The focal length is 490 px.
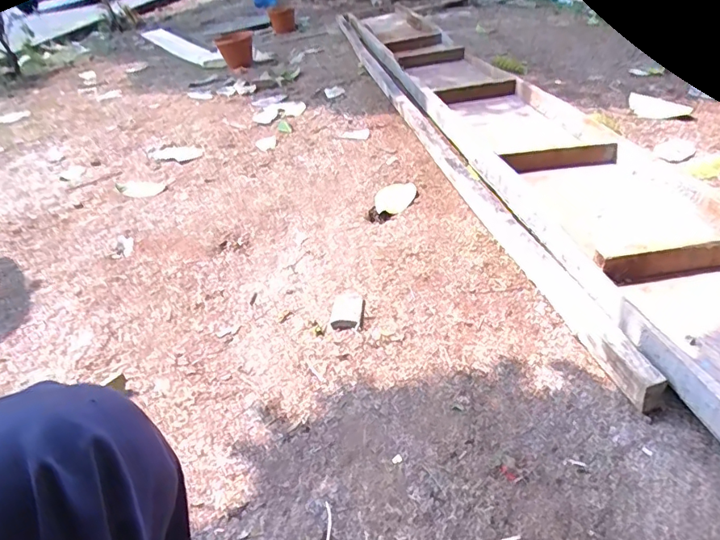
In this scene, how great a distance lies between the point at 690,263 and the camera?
0.92m

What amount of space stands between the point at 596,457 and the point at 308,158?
1261mm

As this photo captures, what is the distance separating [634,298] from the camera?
0.85 m

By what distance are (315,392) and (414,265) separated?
39.1cm

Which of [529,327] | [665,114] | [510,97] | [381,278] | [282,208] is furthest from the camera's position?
[510,97]

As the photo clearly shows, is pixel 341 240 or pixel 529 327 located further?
pixel 341 240

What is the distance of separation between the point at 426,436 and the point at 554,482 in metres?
0.18

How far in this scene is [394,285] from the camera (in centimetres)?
103.8

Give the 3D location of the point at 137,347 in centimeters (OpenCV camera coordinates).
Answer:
(-44.2, 15.4, 97.9)

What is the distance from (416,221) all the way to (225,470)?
0.74m

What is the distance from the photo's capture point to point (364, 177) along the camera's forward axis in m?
1.48

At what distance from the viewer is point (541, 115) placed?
5.483 ft

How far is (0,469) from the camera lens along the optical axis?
243mm

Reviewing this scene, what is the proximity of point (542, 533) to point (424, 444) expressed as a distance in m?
0.19

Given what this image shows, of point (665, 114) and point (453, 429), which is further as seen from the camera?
point (665, 114)

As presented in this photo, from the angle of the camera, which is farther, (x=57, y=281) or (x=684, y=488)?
(x=57, y=281)

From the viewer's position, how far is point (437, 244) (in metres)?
1.14

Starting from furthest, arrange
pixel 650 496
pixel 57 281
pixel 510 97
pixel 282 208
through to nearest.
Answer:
pixel 510 97 → pixel 282 208 → pixel 57 281 → pixel 650 496

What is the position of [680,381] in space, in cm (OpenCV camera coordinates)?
(44.9, 15.6, 69.1)

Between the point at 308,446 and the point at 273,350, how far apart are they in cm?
23.4

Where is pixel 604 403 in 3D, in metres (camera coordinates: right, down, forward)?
(0.369, 0.203, 0.745)

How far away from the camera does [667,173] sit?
1224 millimetres

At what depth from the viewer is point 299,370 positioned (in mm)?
873
